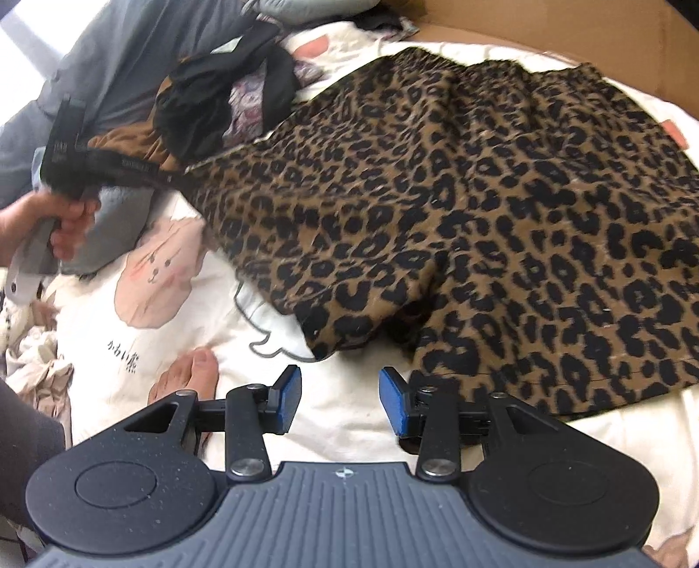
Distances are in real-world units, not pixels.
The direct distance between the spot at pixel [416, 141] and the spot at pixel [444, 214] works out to 3.8 inches.
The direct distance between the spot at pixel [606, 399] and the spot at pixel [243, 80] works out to 22.0 inches.
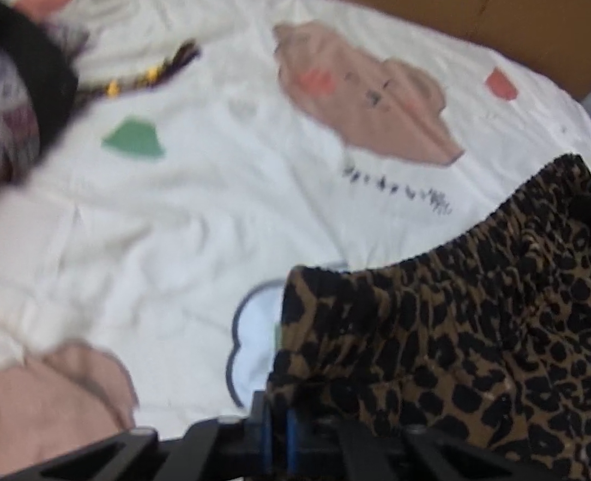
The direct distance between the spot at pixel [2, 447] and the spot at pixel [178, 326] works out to 5.2 inches.
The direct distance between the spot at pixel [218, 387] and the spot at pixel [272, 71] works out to 11.0 inches.
